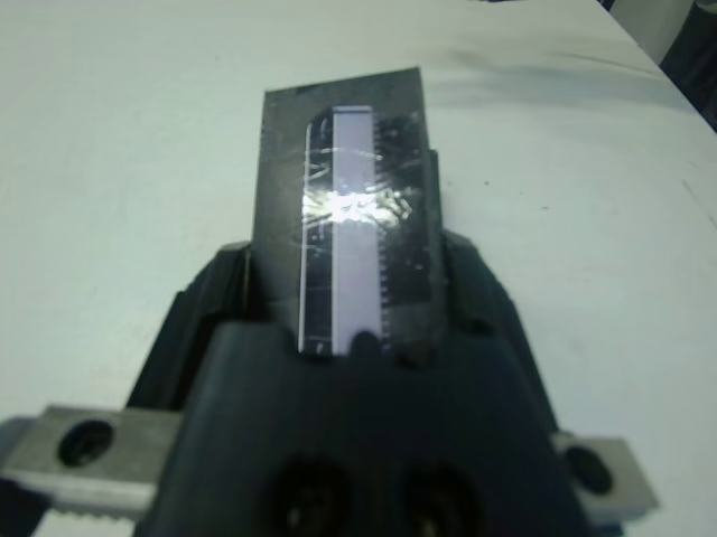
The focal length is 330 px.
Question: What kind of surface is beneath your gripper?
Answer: It is a plain white surface with a few small dark marks.

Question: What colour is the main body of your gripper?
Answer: Black

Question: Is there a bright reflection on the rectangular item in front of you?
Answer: Yes, near its middle

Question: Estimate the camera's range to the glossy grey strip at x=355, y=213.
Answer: The distance between the lens and the glossy grey strip at x=355, y=213 is 97 mm.

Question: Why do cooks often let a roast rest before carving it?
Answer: Resting helps the meat hold on to its juices when it is cut.

